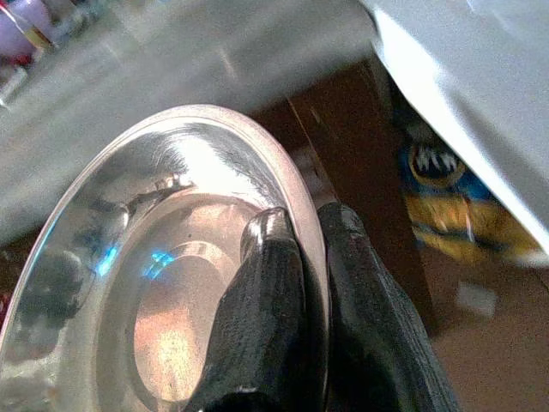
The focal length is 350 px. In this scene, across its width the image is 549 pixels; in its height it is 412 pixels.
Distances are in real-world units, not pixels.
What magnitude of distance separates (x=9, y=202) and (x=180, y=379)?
0.23 meters

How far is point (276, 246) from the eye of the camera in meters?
0.07

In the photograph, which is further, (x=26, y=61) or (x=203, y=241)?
(x=26, y=61)

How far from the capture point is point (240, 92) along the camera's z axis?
20.3 cm

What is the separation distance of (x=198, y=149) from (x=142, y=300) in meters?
0.08

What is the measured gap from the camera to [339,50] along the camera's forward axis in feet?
0.64

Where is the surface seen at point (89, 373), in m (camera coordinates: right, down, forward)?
(-0.089, 0.081, 0.163)

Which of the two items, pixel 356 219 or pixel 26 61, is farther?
pixel 26 61

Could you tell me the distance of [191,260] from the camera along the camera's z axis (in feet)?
0.51

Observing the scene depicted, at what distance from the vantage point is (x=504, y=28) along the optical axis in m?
0.14

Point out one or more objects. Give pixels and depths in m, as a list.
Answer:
- plate (129, 282): 0.173 m

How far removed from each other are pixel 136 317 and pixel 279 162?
0.385ft

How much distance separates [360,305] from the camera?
0.203 feet

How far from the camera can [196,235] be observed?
158mm

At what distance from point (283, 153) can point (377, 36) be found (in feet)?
0.42

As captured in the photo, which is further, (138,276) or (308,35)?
(308,35)

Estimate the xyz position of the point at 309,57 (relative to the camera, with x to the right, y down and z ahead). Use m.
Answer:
(0.018, -0.082, 0.198)

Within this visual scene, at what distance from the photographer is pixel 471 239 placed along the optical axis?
2.022 ft
